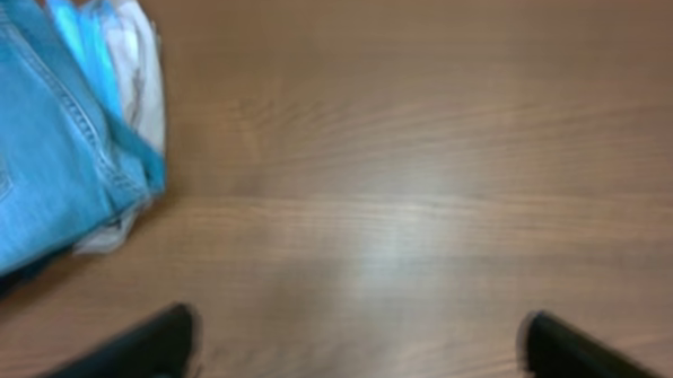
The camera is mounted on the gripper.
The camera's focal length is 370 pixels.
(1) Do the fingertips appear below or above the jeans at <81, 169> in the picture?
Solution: The fingertips appear below the jeans at <81, 169> in the picture.
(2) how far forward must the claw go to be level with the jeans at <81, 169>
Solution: Along the tool axis, the jeans at <81, 169> sit beyond the tool tip by 205 millimetres.
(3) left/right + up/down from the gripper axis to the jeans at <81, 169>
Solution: The sideways and vertical offset from the gripper's axis to the jeans at <81, 169> is 230 millimetres left and 41 millimetres down.
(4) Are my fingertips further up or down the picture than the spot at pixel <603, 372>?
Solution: In the picture, the fingertips appear further up.
